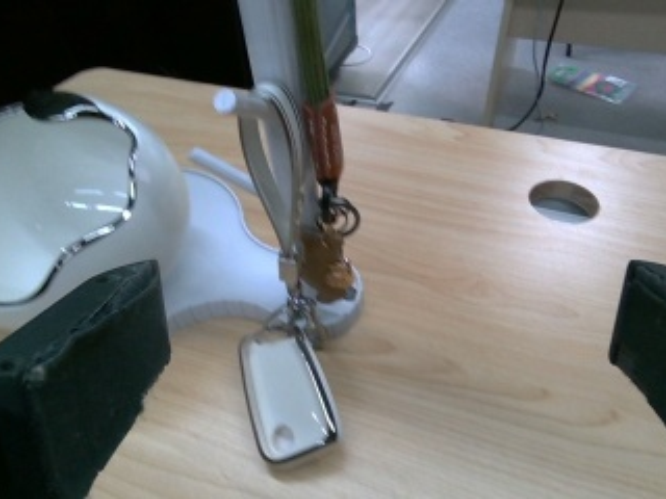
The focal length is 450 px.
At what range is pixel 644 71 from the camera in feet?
5.812

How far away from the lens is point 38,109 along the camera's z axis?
236mm

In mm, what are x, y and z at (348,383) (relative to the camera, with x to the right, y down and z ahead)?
(9, 72, 244)

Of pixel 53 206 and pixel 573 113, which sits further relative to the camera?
pixel 573 113

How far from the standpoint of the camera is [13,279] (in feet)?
0.901

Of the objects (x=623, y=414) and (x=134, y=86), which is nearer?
(x=623, y=414)

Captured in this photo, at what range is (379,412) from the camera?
9.10 inches

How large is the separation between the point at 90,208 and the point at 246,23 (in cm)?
18.3

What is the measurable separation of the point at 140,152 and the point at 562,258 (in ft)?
0.857

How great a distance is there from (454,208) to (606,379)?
0.152m

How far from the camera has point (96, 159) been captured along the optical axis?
0.282 metres

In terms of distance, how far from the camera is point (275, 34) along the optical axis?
6.34 inches

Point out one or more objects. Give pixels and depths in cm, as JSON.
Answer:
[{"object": "key fob", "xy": [288, 396], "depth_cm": 21.9}, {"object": "peg", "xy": [250, 100], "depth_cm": 14.4}]

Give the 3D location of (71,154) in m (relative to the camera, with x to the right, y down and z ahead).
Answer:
(-0.160, -0.058, 0.282)

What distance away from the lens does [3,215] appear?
28.3cm

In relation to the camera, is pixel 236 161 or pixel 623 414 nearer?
pixel 623 414

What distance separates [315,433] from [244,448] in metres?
0.041

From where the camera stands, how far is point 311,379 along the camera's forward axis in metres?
0.222
